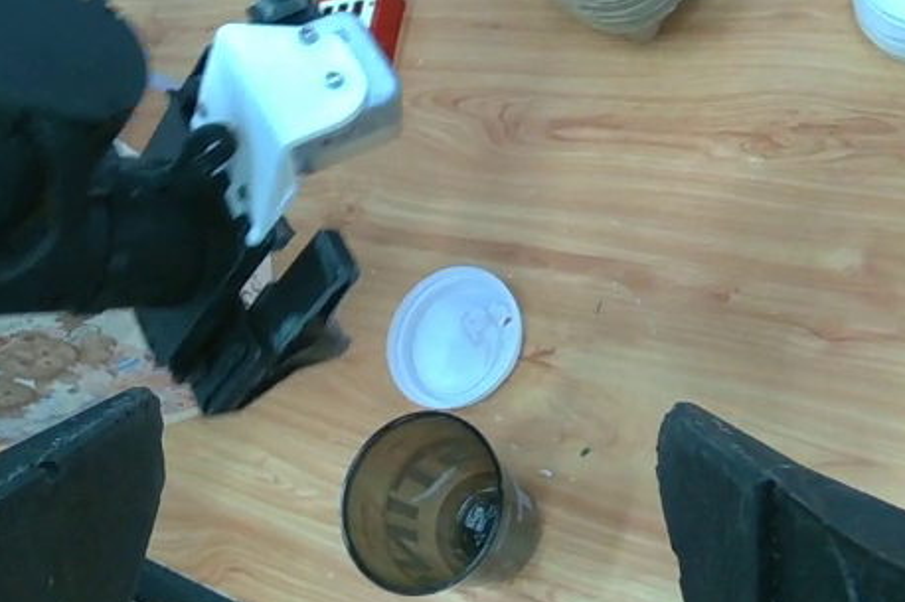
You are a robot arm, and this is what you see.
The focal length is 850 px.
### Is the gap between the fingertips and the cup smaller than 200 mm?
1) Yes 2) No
2) No

